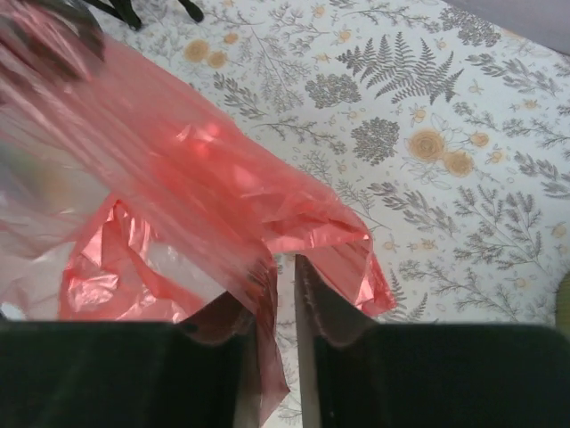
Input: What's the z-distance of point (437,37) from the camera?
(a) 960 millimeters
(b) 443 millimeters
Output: (b) 443 millimeters
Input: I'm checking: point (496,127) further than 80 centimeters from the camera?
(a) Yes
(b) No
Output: (b) No
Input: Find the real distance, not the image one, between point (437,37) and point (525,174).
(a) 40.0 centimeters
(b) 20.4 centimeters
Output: (b) 20.4 centimeters
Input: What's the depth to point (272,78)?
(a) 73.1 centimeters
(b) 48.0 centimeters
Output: (b) 48.0 centimeters
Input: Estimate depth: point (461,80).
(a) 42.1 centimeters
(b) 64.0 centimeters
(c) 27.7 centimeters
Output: (a) 42.1 centimeters
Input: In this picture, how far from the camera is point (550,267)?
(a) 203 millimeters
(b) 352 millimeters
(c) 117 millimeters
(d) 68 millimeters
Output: (b) 352 millimeters
